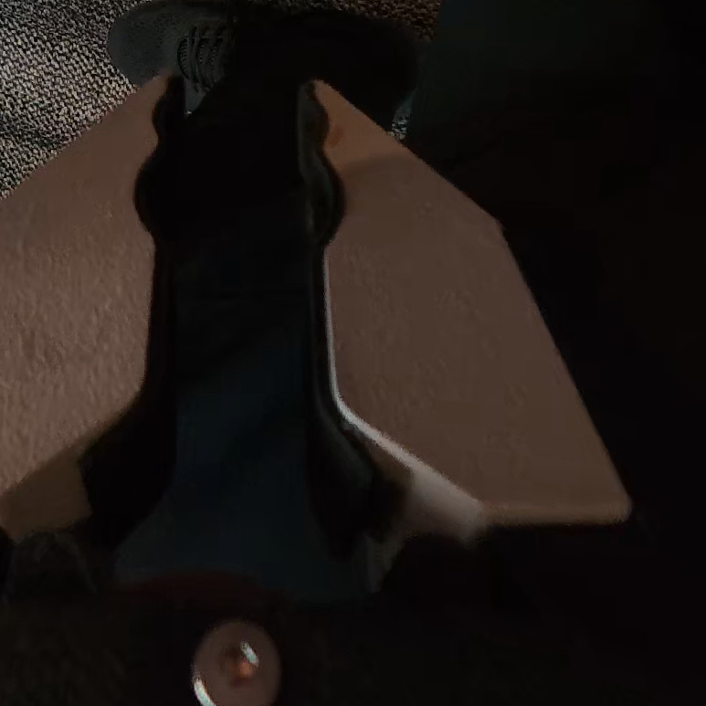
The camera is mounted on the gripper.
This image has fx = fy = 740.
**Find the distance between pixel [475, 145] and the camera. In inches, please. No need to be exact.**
7 inches or so.

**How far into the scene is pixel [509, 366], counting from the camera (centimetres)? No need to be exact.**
I'd say 8 centimetres.

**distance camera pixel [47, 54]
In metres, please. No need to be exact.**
About 0.67 metres from the camera.

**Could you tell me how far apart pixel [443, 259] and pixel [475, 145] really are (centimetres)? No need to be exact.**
Just about 9 centimetres.

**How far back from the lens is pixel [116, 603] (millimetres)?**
It's about 59 millimetres away.

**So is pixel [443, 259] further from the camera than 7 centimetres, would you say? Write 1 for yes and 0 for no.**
1

